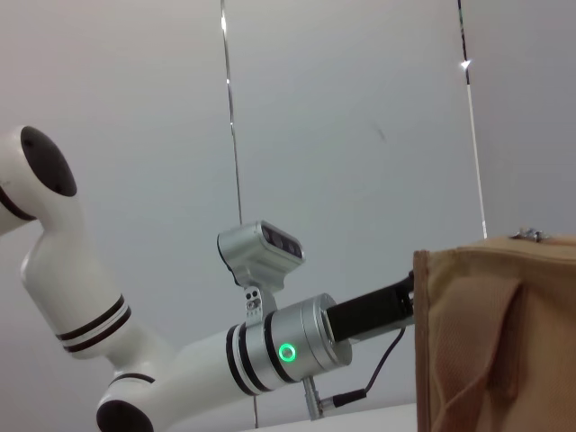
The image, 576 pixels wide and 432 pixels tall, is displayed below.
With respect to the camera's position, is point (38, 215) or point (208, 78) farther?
point (208, 78)

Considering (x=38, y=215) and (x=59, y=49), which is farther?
(x=59, y=49)

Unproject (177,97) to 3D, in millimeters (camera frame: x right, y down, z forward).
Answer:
(-167, -171, 784)

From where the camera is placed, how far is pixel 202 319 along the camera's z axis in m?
0.766

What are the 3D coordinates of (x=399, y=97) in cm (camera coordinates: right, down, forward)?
(16.5, -18.8, 85.8)

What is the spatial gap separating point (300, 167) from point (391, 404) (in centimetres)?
37.9

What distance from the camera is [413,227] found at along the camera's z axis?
84.4 centimetres

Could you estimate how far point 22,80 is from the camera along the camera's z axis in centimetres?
74.4

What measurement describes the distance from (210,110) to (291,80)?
0.132 m

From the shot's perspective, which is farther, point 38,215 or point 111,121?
point 111,121

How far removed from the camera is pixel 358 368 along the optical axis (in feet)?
2.663

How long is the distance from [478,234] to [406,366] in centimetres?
23.5

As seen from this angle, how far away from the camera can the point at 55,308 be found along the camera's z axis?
419 millimetres

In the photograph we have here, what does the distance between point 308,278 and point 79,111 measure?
39.7cm

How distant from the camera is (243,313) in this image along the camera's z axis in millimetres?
779

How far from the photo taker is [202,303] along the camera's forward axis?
0.767 meters

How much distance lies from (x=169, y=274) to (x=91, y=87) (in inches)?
11.03

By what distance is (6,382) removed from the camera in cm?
71.5

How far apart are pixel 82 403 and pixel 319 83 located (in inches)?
22.18

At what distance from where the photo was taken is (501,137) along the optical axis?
83.7 cm

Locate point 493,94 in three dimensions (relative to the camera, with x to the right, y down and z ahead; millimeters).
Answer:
(307, -189, 847)
